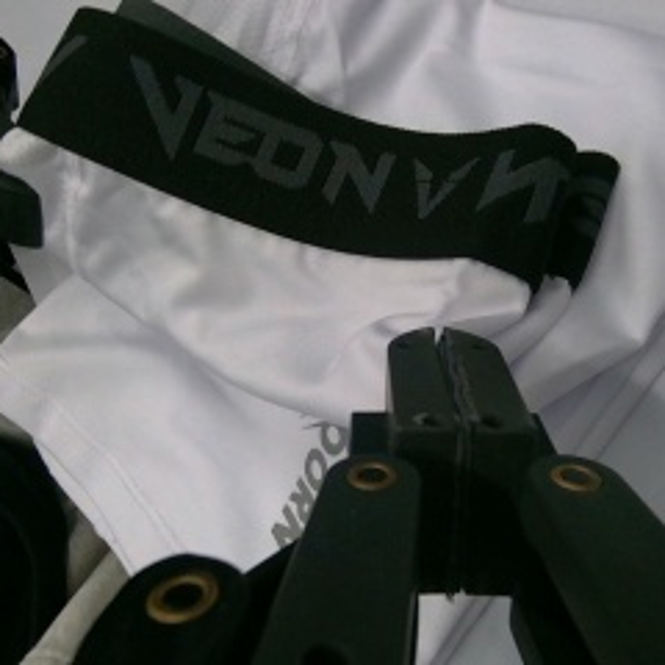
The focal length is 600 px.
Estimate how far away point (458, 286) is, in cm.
12.8
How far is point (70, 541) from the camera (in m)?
0.281
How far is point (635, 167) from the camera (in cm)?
15.3
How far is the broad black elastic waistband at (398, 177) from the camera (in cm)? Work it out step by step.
Actual span ≈ 14.0 cm
Opposite edges: (41, 83), (595, 230)
Span in pixels = √((595 - 41)² + (230 - 83)²) = 573 px
Distance = focal length · actual span / span in pixels = 600 · 14.0 / 573 = 14.7 cm
